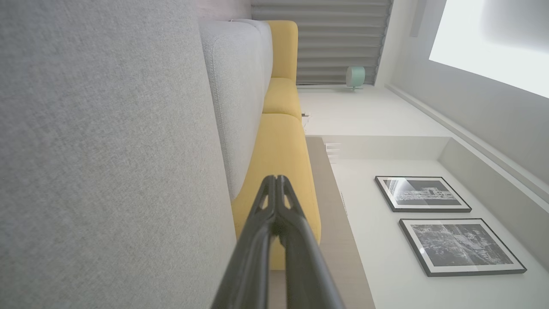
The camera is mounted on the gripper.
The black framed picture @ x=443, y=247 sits 50.1 inches from the camera.
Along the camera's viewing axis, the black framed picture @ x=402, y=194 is 67.1 inches out.
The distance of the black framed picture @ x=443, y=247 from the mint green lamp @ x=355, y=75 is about 100.6 inches.
